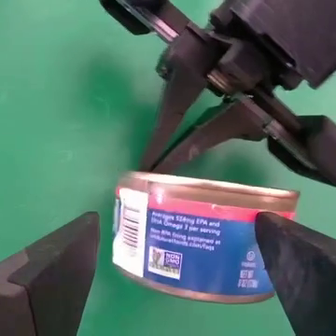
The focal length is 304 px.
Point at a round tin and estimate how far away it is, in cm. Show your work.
Position in the image: (205, 247)
Endpoints: (194, 300), (209, 180)
Span in the image = sqrt((209 - 194)^2 + (300 - 180)^2) = 121 px
True span ≈ 4.5 cm
Depth = focal length * true span / span in the image = 304 * 4.5 / 121 = 11.3 cm
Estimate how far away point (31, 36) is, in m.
0.215
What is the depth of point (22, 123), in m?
0.196
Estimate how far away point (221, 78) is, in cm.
16.1
